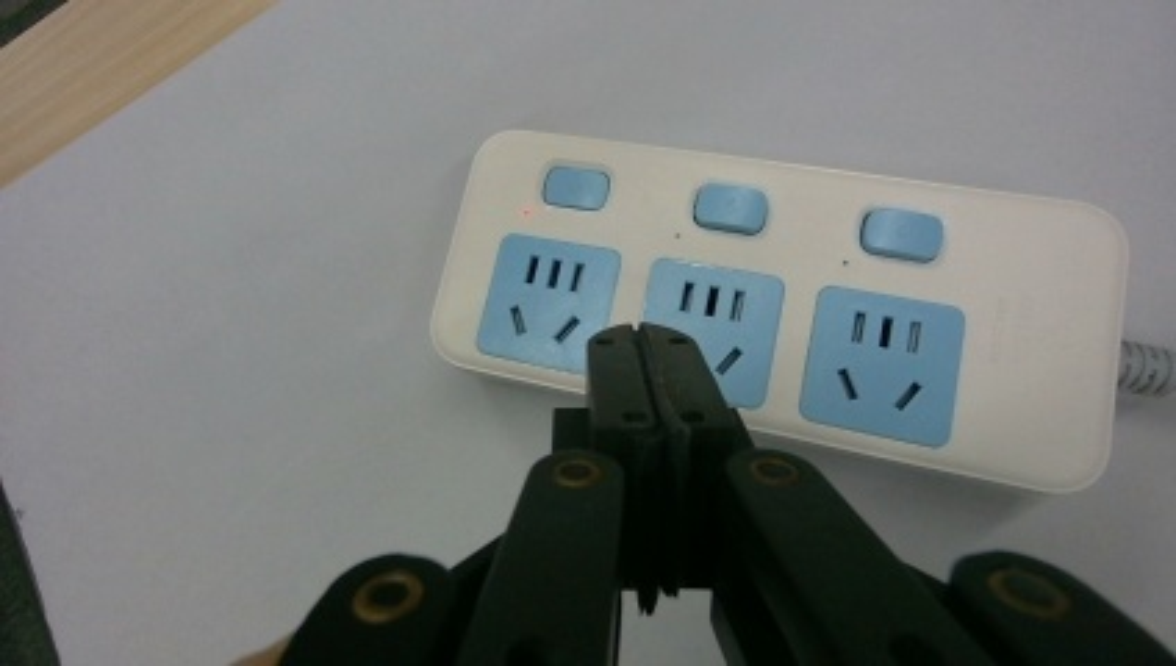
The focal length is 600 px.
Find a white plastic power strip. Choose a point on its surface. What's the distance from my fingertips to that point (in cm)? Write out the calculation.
Where the fingertips would meet: at (639, 373), depth ≈ 11.4 cm
White plastic power strip: at (897, 309), depth ≈ 14.5 cm
Forward = object depth − fingertip depth = 14.5 − 11.4 = 3.1 cm
Right of the fingertips ≈ 6.5 cm
Down from the fingertips ≈ -1.3 cm
Total distance = √(forward² + right² + down²) = √(3.1² + 6.5² + (-1.3)²) = 7.3 cm
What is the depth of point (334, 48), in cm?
22.7
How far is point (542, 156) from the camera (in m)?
0.17
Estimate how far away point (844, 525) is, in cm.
6.2
